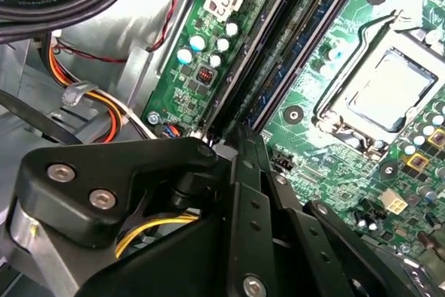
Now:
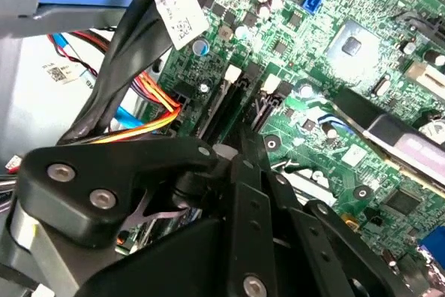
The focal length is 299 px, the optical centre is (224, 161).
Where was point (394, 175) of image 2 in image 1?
out of view
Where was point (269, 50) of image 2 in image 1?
out of view
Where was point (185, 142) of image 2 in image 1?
on the gripper
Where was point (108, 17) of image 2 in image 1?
out of view
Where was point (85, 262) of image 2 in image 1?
on the gripper
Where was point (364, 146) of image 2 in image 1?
out of view
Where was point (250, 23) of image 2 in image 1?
out of view
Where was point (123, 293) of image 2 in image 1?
on the gripper
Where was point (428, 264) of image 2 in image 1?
out of view
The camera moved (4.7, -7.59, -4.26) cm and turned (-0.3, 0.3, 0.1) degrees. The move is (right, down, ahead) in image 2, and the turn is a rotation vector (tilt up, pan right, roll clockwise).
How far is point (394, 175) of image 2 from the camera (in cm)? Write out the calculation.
Match in image 1: out of view, so can't triangulate
Estimated depth ≈ 20.0 cm
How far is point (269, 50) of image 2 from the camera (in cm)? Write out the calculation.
Match in image 1: out of view, so can't triangulate
Estimated depth ≈ 16.6 cm
